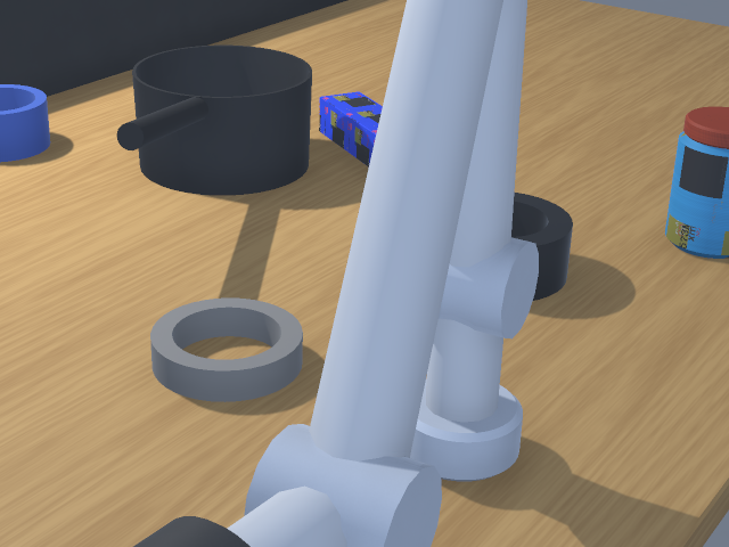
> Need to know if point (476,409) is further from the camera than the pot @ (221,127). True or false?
False
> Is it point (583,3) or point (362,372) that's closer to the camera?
point (362,372)
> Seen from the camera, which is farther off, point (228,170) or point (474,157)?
point (228,170)
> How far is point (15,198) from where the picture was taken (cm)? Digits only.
114.1
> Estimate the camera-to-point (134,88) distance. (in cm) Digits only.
117.1
